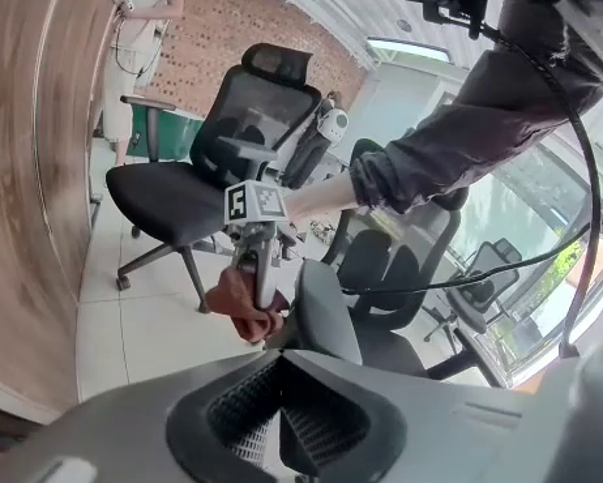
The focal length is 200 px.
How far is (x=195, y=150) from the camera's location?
86.2 centimetres

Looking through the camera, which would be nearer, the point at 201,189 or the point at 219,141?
the point at 219,141

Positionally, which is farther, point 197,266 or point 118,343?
point 197,266

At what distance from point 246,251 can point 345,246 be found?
1.225 ft

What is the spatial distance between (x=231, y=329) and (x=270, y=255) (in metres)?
0.686

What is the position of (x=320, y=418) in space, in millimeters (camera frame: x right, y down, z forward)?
(10, 77, 67)

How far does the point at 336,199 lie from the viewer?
0.339m

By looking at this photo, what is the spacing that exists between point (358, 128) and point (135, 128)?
335.7 centimetres

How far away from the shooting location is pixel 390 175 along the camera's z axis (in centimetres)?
29.7

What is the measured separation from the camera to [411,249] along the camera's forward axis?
0.670 metres

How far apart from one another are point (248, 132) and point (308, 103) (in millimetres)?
280

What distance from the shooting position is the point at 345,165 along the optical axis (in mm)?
2997

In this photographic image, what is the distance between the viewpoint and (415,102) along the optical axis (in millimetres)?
2574

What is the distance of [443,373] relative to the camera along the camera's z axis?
0.477 metres

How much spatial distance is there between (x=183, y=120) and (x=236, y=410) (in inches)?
95.50

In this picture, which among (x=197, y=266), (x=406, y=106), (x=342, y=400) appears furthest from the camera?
(x=406, y=106)

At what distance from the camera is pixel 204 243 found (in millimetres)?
931

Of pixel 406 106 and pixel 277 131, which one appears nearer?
pixel 277 131

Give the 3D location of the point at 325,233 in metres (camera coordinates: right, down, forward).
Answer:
(0.242, -0.086, 1.969)

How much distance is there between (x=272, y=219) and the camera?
27.6 centimetres

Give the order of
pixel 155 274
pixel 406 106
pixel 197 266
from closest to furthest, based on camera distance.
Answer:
pixel 155 274, pixel 197 266, pixel 406 106

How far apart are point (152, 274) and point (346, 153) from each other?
141.17 inches

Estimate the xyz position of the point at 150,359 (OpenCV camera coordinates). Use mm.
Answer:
(-547, 431, 524)
